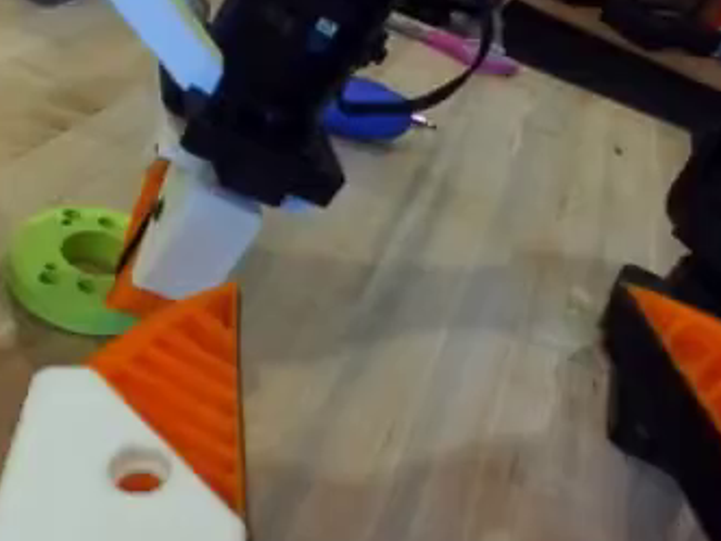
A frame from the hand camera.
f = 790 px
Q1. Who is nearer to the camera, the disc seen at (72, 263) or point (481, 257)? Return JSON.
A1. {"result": "disc seen at (72, 263)"}

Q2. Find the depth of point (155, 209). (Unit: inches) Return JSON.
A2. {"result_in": 12.9}

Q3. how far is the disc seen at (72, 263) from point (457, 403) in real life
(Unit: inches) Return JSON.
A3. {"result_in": 8.6}

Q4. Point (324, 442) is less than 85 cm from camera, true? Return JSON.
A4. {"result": true}

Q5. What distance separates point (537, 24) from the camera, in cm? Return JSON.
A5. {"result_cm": 193.6}

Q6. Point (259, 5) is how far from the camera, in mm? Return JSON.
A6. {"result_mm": 272}

